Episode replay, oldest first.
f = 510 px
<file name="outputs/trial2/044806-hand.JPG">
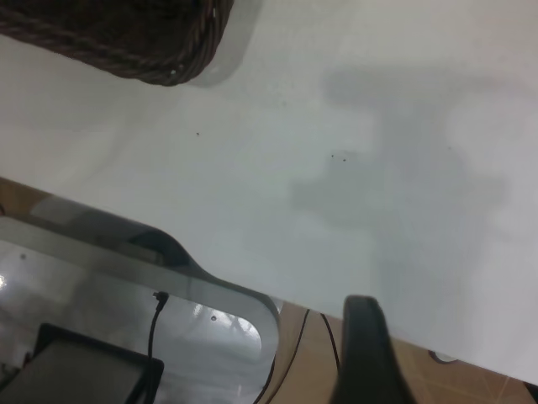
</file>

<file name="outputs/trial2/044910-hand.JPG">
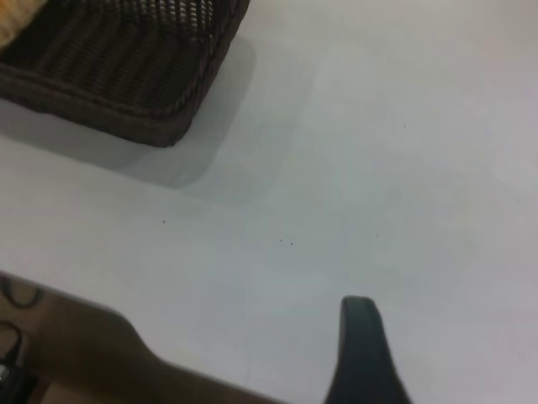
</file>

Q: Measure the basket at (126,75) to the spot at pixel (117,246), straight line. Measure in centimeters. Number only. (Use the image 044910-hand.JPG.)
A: 18.1
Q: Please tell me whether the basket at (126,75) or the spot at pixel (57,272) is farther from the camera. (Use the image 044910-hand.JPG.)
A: basket at (126,75)
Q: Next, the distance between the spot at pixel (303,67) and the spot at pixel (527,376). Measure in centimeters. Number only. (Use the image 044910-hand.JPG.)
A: 35.8
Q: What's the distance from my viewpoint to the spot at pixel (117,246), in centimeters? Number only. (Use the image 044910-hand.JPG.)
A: 44.7
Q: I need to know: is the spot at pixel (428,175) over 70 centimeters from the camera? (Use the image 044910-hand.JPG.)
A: No.
